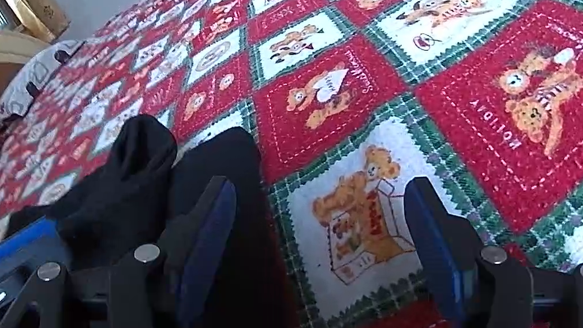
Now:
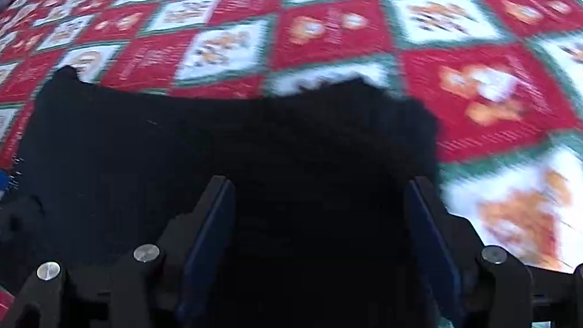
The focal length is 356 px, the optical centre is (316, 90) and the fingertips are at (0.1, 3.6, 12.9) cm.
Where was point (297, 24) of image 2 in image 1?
[190, 102]
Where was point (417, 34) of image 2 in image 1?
[271, 69]
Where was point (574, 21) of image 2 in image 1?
out of view
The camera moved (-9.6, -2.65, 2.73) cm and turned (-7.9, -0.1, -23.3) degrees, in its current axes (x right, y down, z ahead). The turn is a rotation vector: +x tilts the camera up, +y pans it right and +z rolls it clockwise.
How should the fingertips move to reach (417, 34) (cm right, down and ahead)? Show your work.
In image 1: (271, 69)
Lens distortion: small
With the camera's turn undone = (271, 69) rotated by (7.9, 0.1, 23.3) degrees = (293, 4)
Parallax in x = 293 - 417 = -124 px
Pixels from centre = 293 - 316 = -23 px
Depth = (focal length × move right - pixels from centre × move ahead) / parallax = (356 × (-9.6) - (-23) × 2.73) / (-124) = (-3417.6 - (-62.79)) / (-124) = -3354.81 / (-124) = 27.1 cm
Right of the camera ≈ 7.9 cm
Down from the camera ≈ -4.4 cm
Offset = (right, down, depth) - fingertips = (7.9, -4.4, 27.1) - (0.1, 3.6, 12.9) = (7.8, -8.0, 14.2) cm
Would the fingertips close on that exact spot? no
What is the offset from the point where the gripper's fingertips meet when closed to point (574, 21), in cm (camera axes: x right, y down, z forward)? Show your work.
In image 1: out of view, so can't triangulate
Depth ≈ 23.7 cm
Right of the camera ≈ 21.7 cm
Down from the camera ≈ -5.8 cm
Offset = (right, down, depth) - fingertips = (21.7, -5.8, 23.7) - (0.1, 3.6, 12.9) = (21.6, -9.4, 10.8) cm
Would the fingertips close on that exact spot? no
